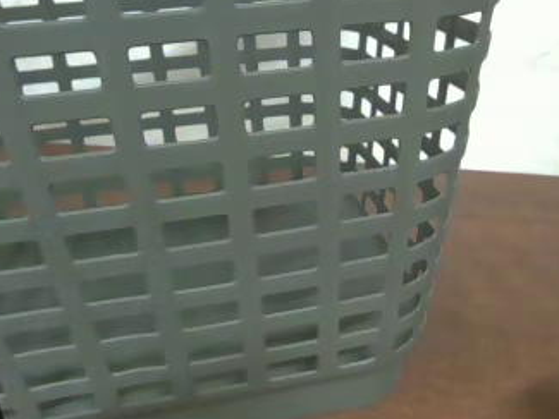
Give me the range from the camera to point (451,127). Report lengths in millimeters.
approximately 225 millimeters

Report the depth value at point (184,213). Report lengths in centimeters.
approximately 21.7 centimeters

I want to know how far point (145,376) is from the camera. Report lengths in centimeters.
approximately 26.9 centimeters

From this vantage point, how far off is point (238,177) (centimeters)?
approximately 21.3 centimeters

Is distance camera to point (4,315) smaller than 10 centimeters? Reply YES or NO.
NO

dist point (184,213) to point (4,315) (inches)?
approximately 3.5 inches

